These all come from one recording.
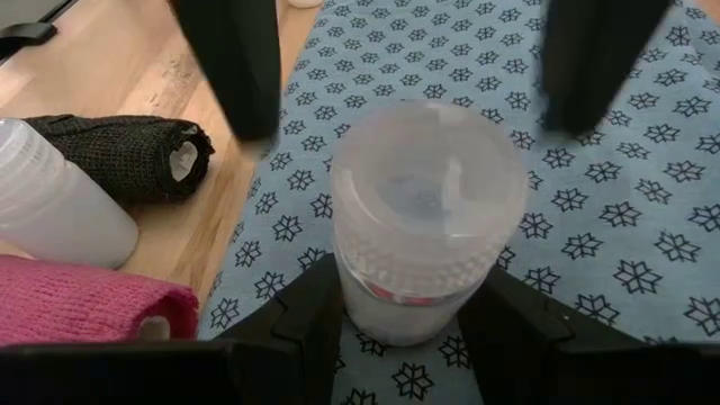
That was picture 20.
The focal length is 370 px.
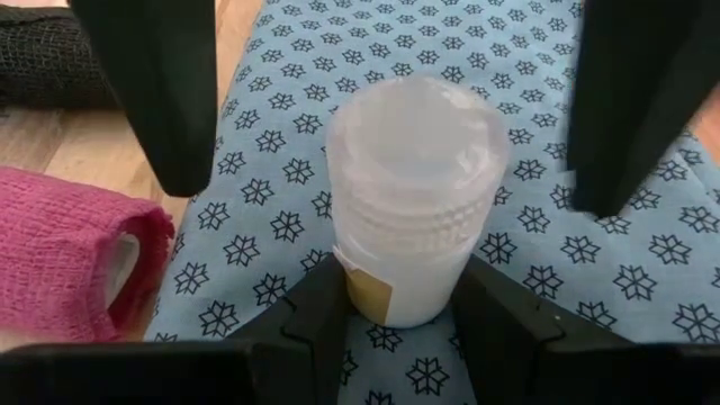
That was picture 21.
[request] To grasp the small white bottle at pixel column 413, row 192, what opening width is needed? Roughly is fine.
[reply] Looks like 32 mm.
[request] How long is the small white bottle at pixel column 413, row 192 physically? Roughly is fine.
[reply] Approximately 58 mm.
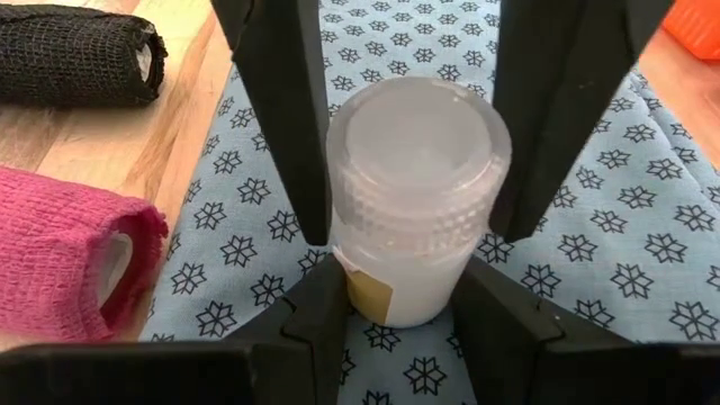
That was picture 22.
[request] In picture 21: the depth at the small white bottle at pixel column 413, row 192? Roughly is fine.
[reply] Its depth is about 63 mm.
